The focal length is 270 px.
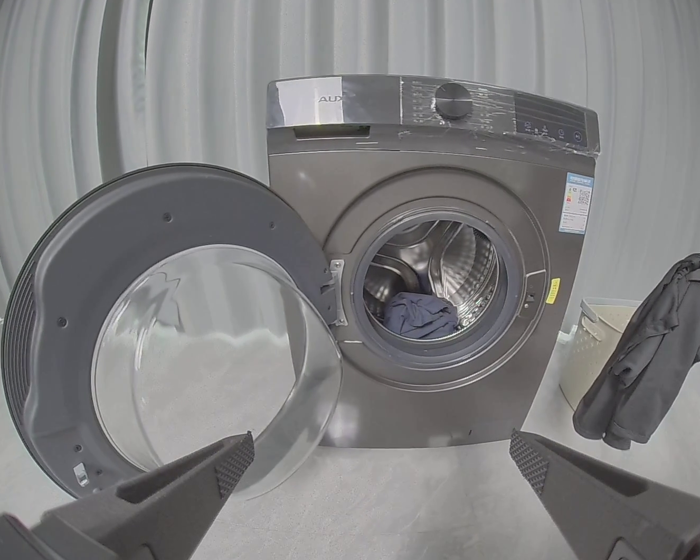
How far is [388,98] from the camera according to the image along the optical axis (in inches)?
14.95

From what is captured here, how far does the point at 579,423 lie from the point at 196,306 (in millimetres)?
608

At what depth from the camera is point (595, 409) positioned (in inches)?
12.57

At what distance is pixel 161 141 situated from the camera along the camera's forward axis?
0.944 m

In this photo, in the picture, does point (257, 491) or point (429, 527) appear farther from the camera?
point (429, 527)

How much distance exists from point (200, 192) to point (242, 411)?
0.277 m

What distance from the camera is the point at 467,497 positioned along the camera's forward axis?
0.502 meters

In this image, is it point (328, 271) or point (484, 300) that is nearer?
point (328, 271)

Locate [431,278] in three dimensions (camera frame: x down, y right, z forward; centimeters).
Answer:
(-0.5, 23.4, 77.5)

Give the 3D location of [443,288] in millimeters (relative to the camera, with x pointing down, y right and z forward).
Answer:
(24, 276, 783)

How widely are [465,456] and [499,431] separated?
115 millimetres

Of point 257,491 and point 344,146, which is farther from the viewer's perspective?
point 344,146

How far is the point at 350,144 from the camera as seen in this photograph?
41.2 cm

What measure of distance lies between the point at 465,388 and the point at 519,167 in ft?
1.536

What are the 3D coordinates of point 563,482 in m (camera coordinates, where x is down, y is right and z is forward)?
(0.059, 0.062, 0.054)

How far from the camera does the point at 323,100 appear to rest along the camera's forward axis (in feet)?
1.273

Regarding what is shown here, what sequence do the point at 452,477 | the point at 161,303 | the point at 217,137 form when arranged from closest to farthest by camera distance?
1. the point at 161,303
2. the point at 452,477
3. the point at 217,137

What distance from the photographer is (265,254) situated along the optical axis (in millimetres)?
339

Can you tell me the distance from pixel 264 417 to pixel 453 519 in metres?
0.496

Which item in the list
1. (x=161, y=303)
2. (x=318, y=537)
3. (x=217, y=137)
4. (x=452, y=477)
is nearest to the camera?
(x=161, y=303)

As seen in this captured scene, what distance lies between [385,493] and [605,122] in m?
1.539

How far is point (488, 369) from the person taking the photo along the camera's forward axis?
1.775ft

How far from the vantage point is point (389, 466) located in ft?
2.014
